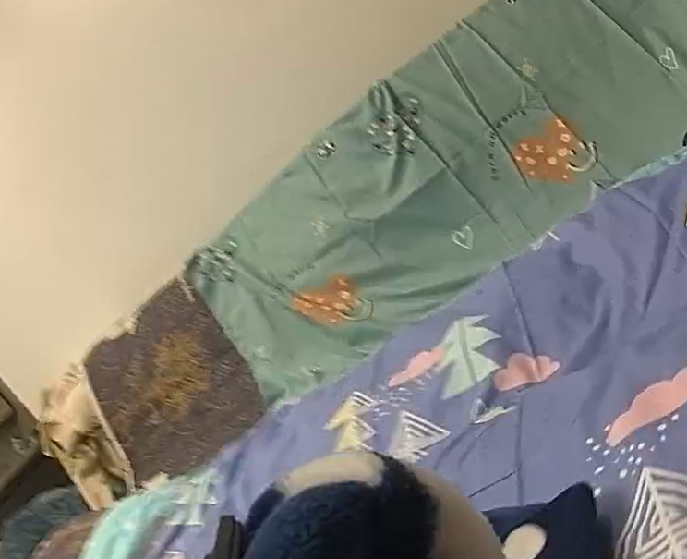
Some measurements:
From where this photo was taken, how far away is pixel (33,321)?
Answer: 179.8cm
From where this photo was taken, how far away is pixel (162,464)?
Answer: 146.4cm
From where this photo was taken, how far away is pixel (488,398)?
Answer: 67.7cm
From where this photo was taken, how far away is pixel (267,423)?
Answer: 103.6cm
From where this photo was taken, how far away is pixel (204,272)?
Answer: 146.9cm
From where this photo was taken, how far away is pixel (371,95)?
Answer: 125.7cm
